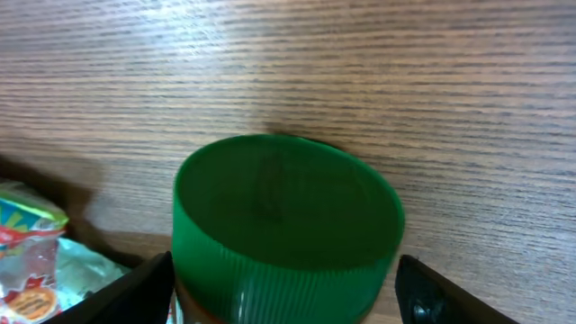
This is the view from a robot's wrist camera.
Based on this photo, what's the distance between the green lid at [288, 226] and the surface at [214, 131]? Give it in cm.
6.4 cm
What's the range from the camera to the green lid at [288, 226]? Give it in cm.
7.5 cm
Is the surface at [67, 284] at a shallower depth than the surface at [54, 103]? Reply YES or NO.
NO
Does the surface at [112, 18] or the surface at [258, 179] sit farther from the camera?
the surface at [112, 18]
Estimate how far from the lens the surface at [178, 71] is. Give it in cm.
11.5 cm
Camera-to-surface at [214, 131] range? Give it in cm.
12.3 cm
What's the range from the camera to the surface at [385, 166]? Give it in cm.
11.2 cm
